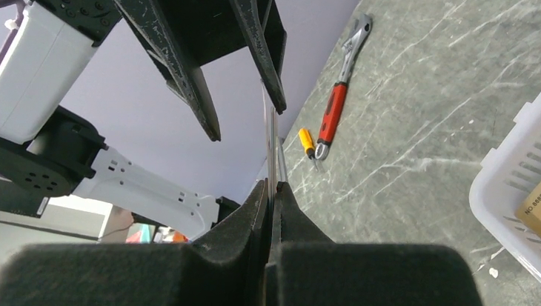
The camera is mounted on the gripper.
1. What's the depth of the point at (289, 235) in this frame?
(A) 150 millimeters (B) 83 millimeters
B
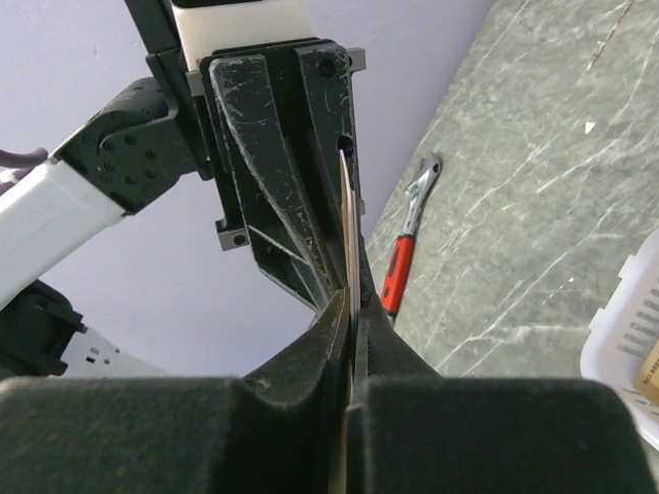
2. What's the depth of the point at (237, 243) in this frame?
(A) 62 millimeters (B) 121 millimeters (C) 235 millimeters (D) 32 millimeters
C
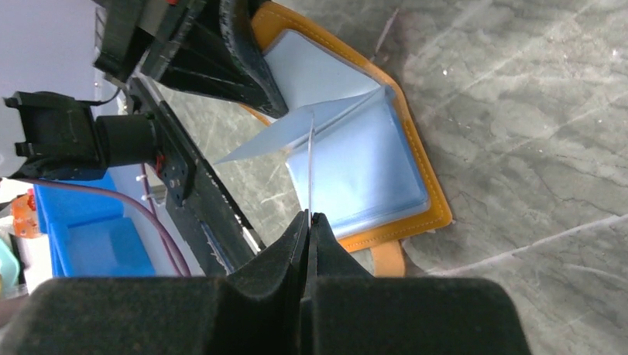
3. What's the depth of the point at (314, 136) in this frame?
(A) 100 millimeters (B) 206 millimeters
B
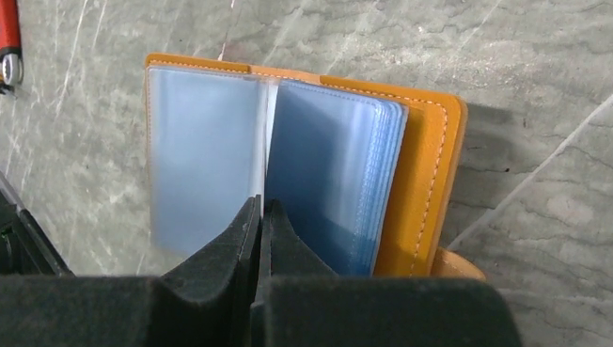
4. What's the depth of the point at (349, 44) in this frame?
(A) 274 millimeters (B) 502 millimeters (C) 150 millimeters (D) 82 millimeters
C
